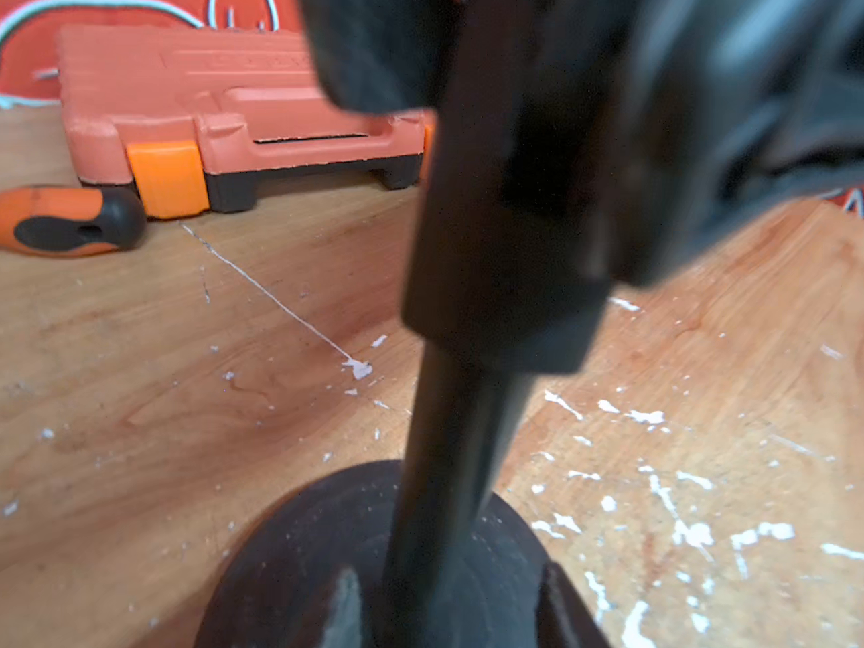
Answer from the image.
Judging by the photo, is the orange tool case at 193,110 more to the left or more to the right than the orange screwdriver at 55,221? right
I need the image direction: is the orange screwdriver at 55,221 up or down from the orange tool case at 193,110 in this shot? down
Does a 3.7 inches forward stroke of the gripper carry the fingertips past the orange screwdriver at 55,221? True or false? False.
